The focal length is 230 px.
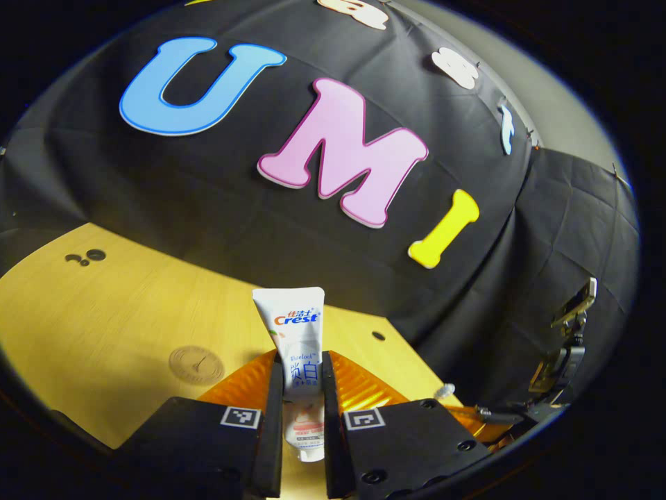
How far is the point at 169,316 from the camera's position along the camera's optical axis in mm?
324

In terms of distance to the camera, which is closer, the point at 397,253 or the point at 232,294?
the point at 232,294

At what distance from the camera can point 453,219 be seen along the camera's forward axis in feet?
2.093

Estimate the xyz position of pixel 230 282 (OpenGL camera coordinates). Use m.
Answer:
(-0.278, -0.102, -0.555)

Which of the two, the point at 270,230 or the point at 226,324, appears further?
the point at 270,230

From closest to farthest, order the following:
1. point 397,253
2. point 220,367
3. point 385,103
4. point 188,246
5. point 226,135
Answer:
point 220,367 < point 226,135 < point 385,103 < point 188,246 < point 397,253

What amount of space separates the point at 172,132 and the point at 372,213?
518 mm

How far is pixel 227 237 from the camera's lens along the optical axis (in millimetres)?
497

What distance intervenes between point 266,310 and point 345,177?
450mm

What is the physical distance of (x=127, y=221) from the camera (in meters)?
0.387

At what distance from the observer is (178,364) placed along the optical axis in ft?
0.796

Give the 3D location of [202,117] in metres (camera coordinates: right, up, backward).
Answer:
(-0.249, 0.307, -0.312)

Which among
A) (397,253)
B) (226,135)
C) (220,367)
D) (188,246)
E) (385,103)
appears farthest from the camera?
(397,253)

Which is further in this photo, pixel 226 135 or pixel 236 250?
pixel 236 250

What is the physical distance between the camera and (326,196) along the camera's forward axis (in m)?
0.498

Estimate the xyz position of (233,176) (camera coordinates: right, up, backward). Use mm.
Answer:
(-207, 180, -415)

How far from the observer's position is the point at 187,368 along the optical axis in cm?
24.7

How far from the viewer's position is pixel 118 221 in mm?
374

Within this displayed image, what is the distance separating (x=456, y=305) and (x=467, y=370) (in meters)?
0.337

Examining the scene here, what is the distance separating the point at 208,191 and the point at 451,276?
34.34 inches

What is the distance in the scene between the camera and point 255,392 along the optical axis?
0.258ft

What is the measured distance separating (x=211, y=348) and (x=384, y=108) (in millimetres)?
687

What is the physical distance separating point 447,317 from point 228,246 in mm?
929
